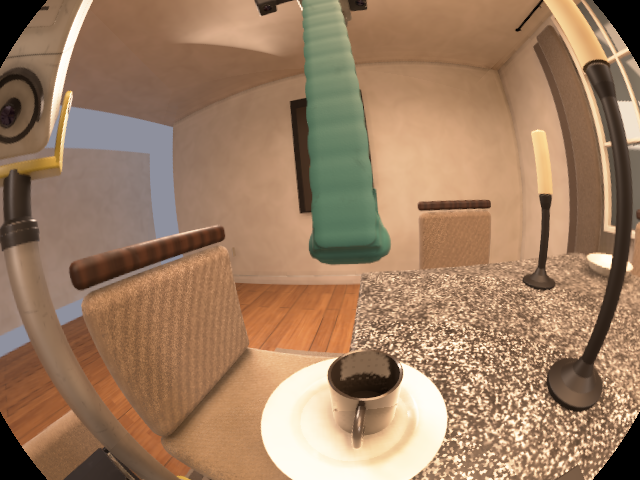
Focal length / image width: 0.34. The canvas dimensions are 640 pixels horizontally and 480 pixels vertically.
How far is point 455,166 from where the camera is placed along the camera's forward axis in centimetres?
224.5

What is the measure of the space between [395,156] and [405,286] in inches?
85.46

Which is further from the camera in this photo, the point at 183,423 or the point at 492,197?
the point at 492,197

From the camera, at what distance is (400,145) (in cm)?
236.4

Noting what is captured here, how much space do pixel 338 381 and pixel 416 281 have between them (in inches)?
21.78

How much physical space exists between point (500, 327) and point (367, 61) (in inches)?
123.90

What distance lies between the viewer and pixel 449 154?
2235 millimetres

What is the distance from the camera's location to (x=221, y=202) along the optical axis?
305.3cm

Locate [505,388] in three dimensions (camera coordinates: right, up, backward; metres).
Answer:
(0.295, -0.236, -0.199)

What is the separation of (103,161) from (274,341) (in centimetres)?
507.4

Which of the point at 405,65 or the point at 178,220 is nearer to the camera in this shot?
the point at 405,65

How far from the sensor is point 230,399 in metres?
0.51

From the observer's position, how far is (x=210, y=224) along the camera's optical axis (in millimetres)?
3172

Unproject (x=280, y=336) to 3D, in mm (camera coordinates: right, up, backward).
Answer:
(-334, -817, -1710)

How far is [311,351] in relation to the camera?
1464 millimetres

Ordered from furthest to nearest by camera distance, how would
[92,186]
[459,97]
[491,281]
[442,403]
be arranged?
[92,186]
[459,97]
[491,281]
[442,403]

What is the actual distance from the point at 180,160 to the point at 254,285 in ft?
8.33

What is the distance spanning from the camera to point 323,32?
0.11 meters

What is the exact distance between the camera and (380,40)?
169.9 cm

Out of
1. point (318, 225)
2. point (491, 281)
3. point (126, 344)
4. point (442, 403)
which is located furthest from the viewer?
point (491, 281)

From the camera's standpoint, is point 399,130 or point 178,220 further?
point 178,220

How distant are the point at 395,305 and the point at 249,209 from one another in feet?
9.03

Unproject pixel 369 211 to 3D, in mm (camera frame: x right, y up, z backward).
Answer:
(25, 14, -108)
